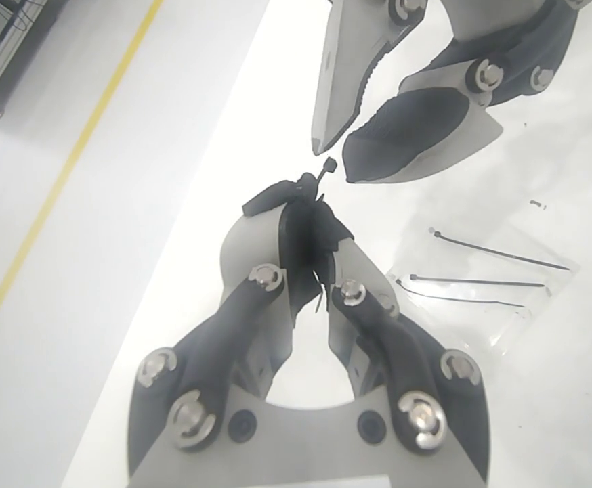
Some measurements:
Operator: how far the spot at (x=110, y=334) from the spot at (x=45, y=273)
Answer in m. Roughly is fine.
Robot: ~0.6m
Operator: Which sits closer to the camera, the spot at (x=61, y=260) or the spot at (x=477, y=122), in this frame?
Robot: The spot at (x=477, y=122)
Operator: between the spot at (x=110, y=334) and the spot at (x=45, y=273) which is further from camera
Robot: The spot at (x=45, y=273)
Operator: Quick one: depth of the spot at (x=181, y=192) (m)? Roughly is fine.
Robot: ~1.4m
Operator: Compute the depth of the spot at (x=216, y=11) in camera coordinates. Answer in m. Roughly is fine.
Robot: ~1.5m
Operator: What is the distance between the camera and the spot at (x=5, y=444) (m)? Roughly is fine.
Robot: ~1.5m
